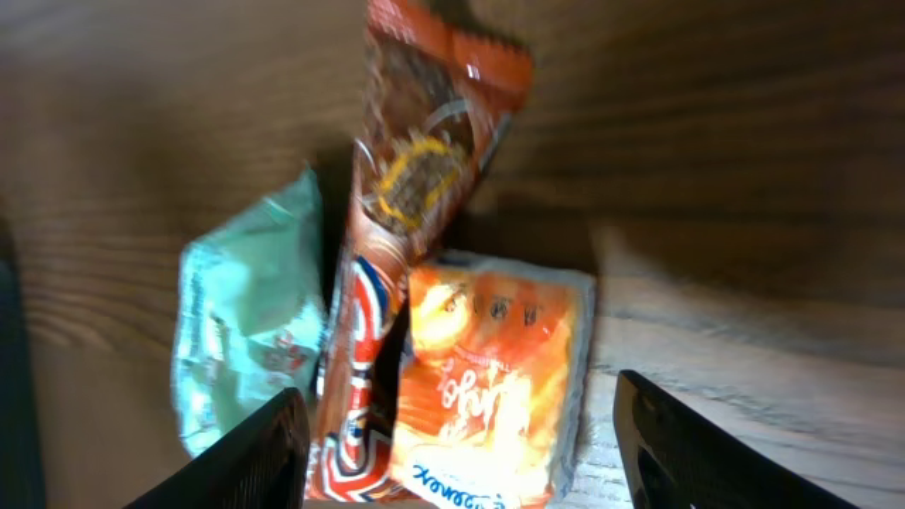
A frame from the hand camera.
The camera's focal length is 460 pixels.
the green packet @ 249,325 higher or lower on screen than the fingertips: higher
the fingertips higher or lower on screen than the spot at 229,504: higher
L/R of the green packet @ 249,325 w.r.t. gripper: left
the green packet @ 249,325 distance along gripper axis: 4.3 cm
